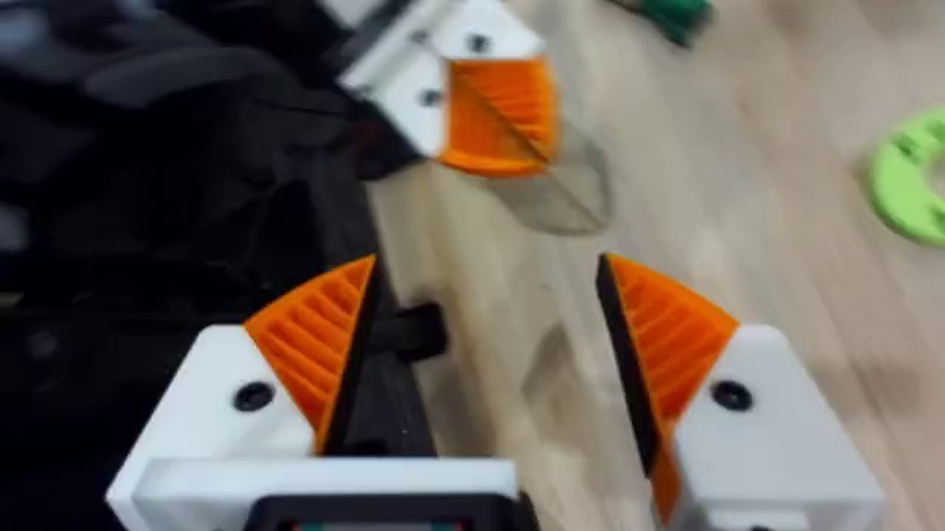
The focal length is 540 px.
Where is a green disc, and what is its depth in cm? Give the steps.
Pixel: (907, 201)
Endpoints: (907, 121), (907, 236)
Span in pixels = 236 − 121 = 115 px
Real span ≈ 7.8 cm
Depth = focal length × real span ÷ span in pixels = 540 × 7.8 ÷ 115 = 36.6 cm
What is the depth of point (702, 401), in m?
0.114
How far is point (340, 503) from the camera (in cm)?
9.2
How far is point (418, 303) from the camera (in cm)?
48.3
